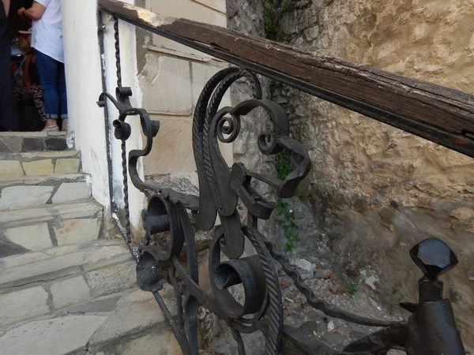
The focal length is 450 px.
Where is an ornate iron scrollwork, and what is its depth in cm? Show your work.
Pixel: (237, 231)
Endpoints: (98, 102), (458, 354)
Size in pixels = √((458 − 98)² + (354 − 102)²) = 439 px
Physical size ≈ 80.0 cm
Distance = focal length × physical size / size in pixels = 450 × 80.0 / 439 = 82.0 cm
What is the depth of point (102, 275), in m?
1.168
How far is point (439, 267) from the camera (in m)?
0.568
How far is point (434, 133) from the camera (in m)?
0.559
